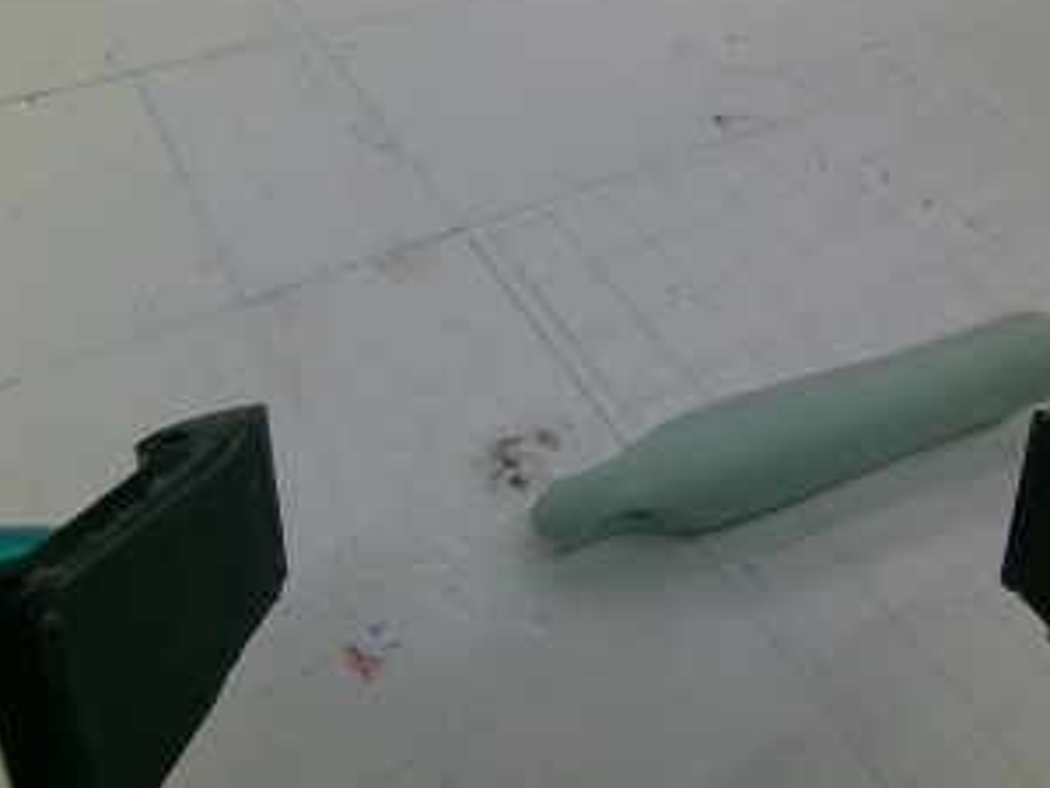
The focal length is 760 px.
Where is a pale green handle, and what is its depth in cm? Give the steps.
Position in the image: (764, 446)
Edge pixels: (786, 382), (821, 488)
Span in pixels = √((821 - 786)² + (488 - 382)²) = 112 px
Actual span ≈ 2.4 cm
Depth = focal length × actual span / span in pixels = 760 × 2.4 / 112 = 16.3 cm
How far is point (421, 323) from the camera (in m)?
0.201
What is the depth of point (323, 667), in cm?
14.5
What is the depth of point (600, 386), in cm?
19.1
